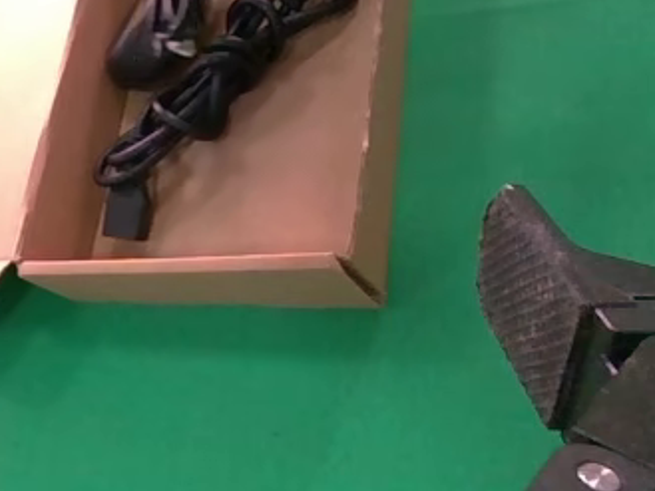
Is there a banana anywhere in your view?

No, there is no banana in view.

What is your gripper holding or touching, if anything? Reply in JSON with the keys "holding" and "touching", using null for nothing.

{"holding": null, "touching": null}

What's the distance to the box at x=214, y=279 from the camera position in inches?

about 16in

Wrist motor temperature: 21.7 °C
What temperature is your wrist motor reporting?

My wrist motor is reporting 21.7 °C.

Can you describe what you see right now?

I see an open cardboard box with black cables and a dark object inside, resting on a green surface, with part of my black gripper at the right.

How much distance separates the camera from pixel x=64, y=138 in inches?

about 19in

